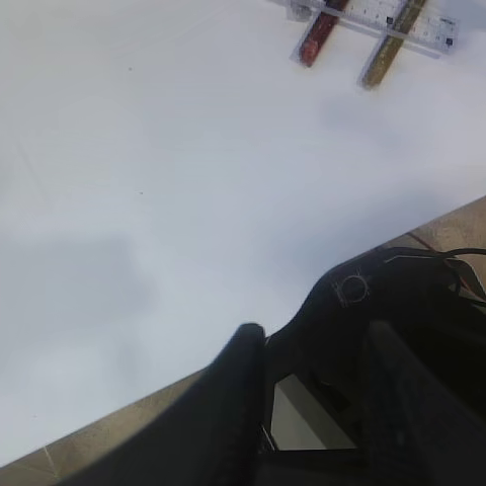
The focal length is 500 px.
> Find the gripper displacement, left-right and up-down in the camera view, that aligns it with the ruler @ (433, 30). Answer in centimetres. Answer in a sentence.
You point straight at the ruler @ (433, 30) after moving 9.5cm to the right and 7.5cm up.
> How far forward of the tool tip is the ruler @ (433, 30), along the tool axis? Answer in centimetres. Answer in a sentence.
Only counting the approach direction, the ruler @ (433, 30) is forward of the fingertip plane by 31.9cm.
